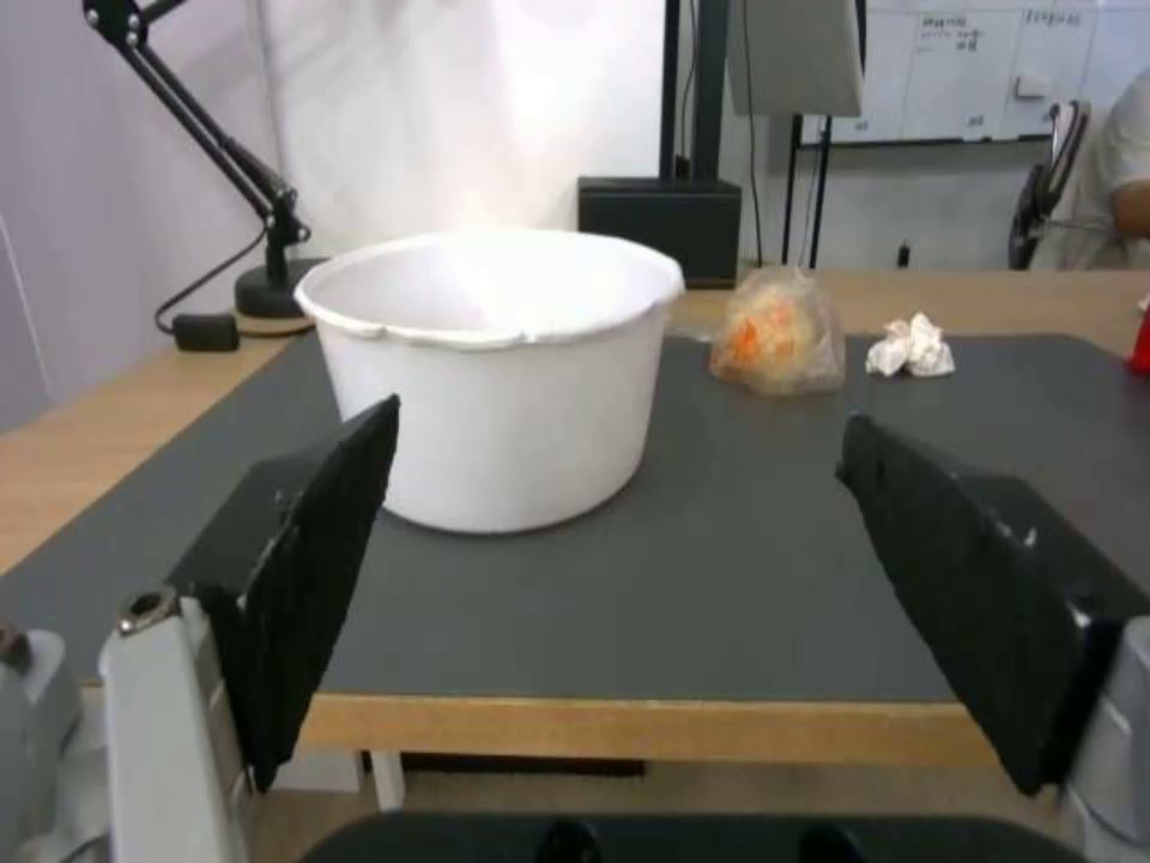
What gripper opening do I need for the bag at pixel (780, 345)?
approximately 3.6 inches
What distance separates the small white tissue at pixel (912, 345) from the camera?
approximately 18.9 inches
